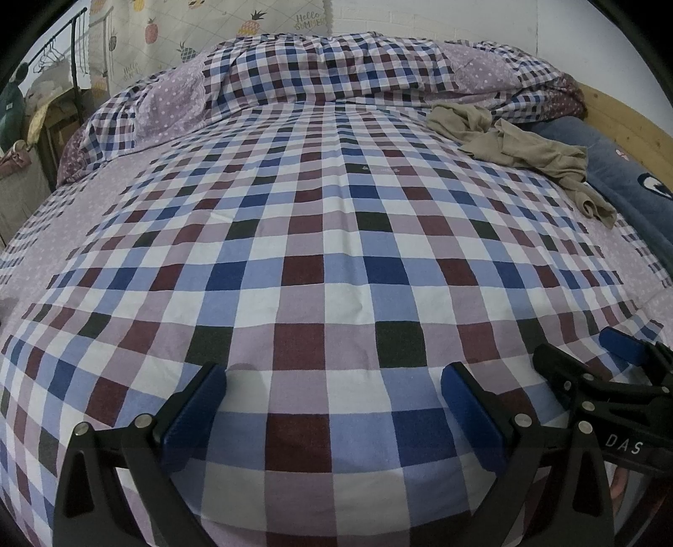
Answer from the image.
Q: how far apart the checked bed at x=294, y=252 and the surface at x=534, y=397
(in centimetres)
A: ~17.6 cm
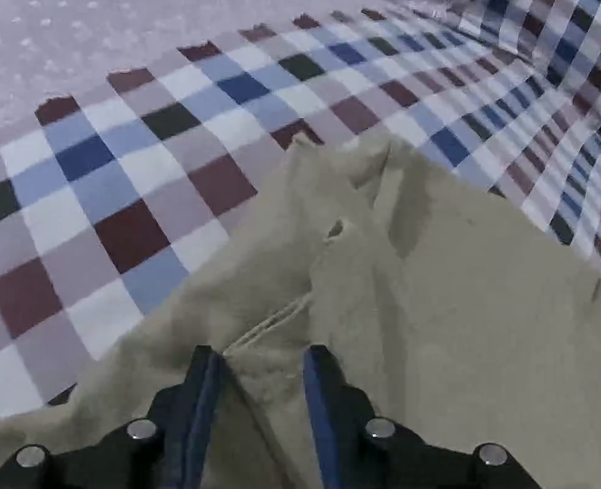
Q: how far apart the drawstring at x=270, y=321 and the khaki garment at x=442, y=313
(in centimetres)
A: ~8.4 cm
